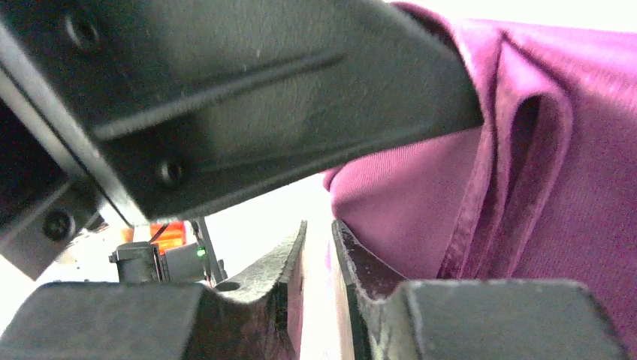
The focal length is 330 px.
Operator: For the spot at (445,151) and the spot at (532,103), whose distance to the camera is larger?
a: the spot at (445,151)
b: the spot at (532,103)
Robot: a
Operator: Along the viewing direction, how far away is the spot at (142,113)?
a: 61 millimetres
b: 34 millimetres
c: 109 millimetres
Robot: a
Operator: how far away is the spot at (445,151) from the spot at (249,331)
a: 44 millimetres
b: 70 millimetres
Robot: b
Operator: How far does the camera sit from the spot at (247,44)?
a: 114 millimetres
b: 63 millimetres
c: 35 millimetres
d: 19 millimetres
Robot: b
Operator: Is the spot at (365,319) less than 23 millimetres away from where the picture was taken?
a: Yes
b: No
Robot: b
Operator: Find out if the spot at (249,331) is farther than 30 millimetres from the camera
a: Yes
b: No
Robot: a
